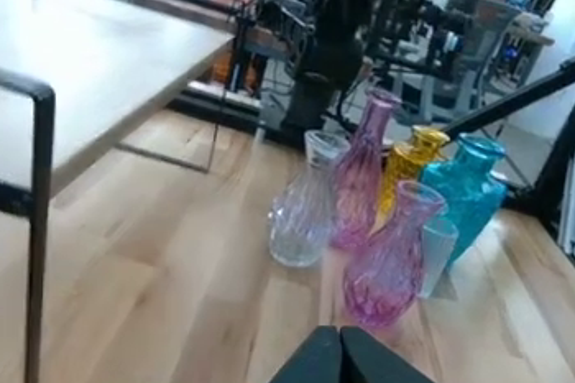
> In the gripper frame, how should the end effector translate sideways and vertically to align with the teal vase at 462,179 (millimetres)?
Shift 146mm right and 47mm down.
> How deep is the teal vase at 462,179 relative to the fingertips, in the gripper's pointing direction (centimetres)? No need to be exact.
Something like 40cm.
